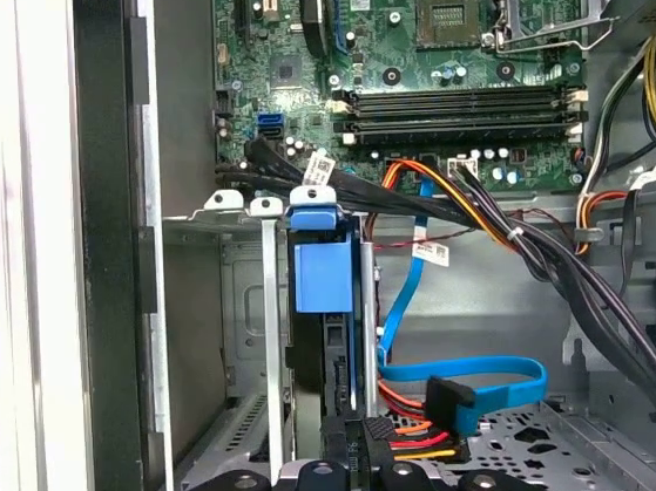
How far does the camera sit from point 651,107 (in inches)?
11.14

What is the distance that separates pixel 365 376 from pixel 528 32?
0.853 feet

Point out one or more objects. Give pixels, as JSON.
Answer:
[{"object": "flat blue data cable", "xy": [532, 381]}]

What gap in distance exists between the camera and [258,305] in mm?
334

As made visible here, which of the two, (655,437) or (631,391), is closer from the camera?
(655,437)

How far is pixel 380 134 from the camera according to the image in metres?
0.295

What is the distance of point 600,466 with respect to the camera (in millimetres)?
230

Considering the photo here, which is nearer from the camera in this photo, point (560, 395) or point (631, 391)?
point (631, 391)

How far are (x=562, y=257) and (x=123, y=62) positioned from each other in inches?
8.71

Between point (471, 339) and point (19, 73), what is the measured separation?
0.393 m

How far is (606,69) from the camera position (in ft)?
1.043

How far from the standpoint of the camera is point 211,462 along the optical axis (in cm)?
21.3

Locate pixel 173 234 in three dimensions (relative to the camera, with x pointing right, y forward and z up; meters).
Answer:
(-0.079, 0.236, 0.005)

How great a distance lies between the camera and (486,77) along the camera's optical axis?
0.314m

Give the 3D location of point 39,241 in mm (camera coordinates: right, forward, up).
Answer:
(-221, 352, 3)

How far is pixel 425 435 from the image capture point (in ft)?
0.566

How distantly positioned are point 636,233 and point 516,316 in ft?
0.330

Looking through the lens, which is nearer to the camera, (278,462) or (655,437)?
(278,462)
